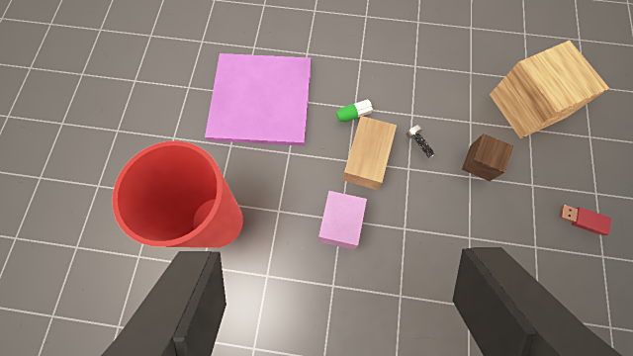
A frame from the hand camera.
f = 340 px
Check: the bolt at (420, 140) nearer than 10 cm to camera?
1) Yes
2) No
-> 2)
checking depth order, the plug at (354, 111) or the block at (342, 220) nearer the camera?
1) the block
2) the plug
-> 1)
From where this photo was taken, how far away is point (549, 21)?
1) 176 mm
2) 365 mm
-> 2)
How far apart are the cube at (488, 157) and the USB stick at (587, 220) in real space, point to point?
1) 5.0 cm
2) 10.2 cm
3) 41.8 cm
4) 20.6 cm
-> 2)
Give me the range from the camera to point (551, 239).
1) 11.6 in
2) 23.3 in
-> 1)
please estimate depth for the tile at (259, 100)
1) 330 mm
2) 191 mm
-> 1)
